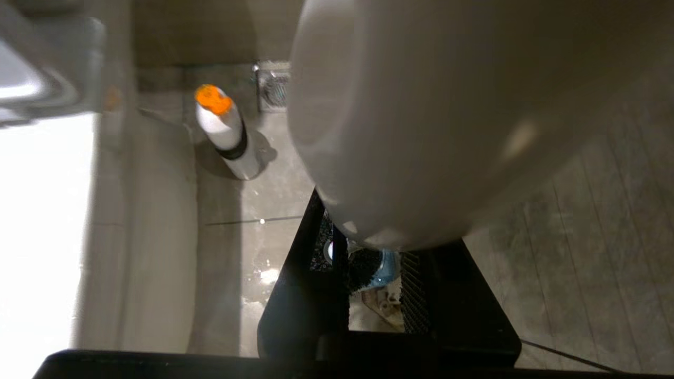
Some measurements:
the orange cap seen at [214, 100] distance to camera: 47.1cm
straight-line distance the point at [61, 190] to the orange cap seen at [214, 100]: 23.5cm
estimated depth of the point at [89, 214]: 27.8cm
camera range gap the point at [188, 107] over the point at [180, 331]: 15.7cm
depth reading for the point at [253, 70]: 79.9cm
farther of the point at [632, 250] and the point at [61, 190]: the point at [632, 250]
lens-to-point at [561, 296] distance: 67.1cm
